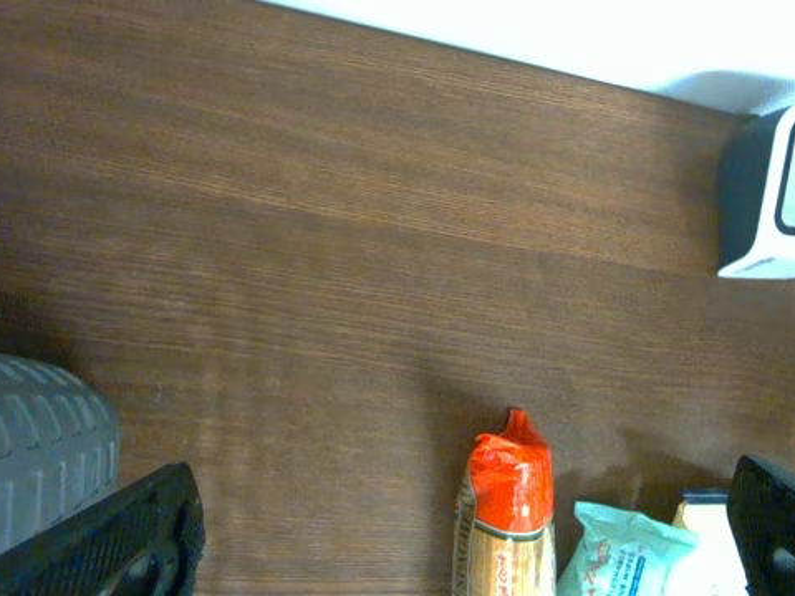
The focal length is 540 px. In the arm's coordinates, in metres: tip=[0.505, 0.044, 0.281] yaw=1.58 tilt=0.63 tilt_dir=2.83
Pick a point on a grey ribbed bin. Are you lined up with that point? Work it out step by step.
Grey ribbed bin: at (27, 424)
Spot straight below the gripper: (374, 402)
Offset right in the picture ≈ -0.156 m
Offset up in the picture ≈ -0.004 m
Picture right, in the arm's axes = (cos(yaw), sin(yaw)) = (cos(1.58), sin(1.58)) = (-0.009, 1.000)
Picture up, in the arm's axes = (-sin(yaw), cos(yaw)) = (-1.000, -0.009)
Move = offset right · picture right + offset up · picture up = -0.156 · (-0.009, 1.000) + (-0.004) · (-1.000, -0.009) = (0.005, -0.156) m
Target = tip + move = (0.505, 0.044) + (0.005, -0.156) = (0.510, -0.112) m
Length of the move = √(0.005² + (-0.156)²) = 0.156 m
Lined up (within 0.02 m)? 0.156 ≥ 0.02, so no
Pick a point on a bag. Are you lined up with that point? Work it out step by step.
Bag: at (505, 504)
Spot straight below the gripper: (374, 402)
Offset right in the picture ≈ 0.078 m
Offset up in the picture ≈ -0.059 m
Picture right, in the arm's axes = (cos(yaw), sin(yaw)) = (cos(1.58), sin(1.58)) = (-0.009, 1.000)
Picture up, in the arm's axes = (-sin(yaw), cos(yaw)) = (-1.000, -0.009)
Move = offset right · picture right + offset up · picture up = 0.078 · (-0.009, 1.000) + (-0.059) · (-1.000, -0.009) = (0.058, 0.079) m
Target = tip + move = (0.505, 0.044) + (0.058, 0.079) = (0.563, 0.123) m
Length of the move = √(0.058² + 0.079²) = 0.098 m
Lined up (within 0.02 m)? 0.098 ≥ 0.02, so no
